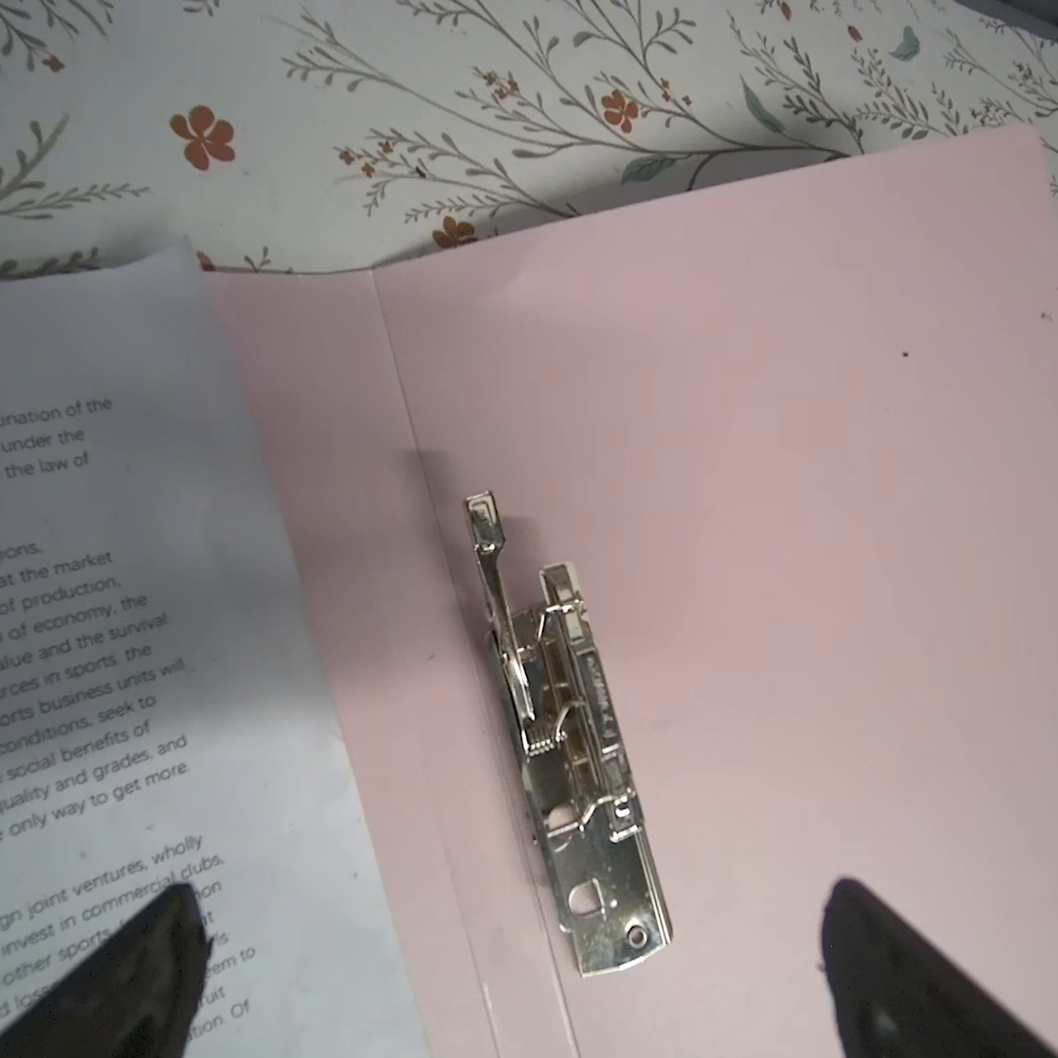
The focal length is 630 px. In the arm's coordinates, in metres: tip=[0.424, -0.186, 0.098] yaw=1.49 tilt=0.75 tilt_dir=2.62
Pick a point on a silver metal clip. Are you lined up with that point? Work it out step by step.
Silver metal clip: at (550, 662)
Where the gripper would land if it went straight down: (392, 825)
Offset right in the picture ≈ 0.041 m
Offset up in the picture ≈ 0.040 m
Picture right, in the arm's axes = (cos(yaw), sin(yaw)) = (cos(1.49), sin(1.49)) = (0.081, 0.997)
Picture up, in the arm's axes = (-sin(yaw), cos(yaw)) = (-0.997, 0.081)
Move = offset right * picture right + offset up * picture up = 0.041 * (0.081, 0.997) + 0.040 * (-0.997, 0.081) = (-0.037, 0.044) m
Goal = tip + move = (0.424, -0.186) + (-0.037, 0.044) = (0.387, -0.142) m
Distance to move = sqrt((-0.037)^2 + 0.044^2) = 0.057 m
Lined up (within 0.02 m)? 0.057 >= 0.02, so no
